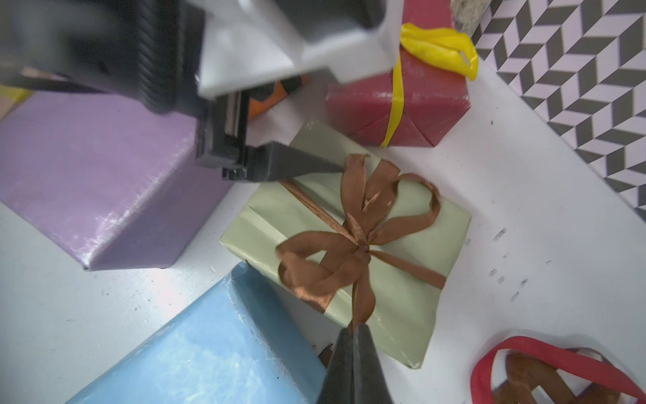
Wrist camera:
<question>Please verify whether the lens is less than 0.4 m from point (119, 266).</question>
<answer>yes</answer>
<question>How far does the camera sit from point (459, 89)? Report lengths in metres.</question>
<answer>0.223 m</answer>
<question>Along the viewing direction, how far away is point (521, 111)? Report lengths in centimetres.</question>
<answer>34.3 cm</answer>
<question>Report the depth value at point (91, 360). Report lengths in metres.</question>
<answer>0.203 m</answer>
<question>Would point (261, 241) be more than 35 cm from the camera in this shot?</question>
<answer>no</answer>
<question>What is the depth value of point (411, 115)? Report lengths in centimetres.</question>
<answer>23.6 cm</answer>
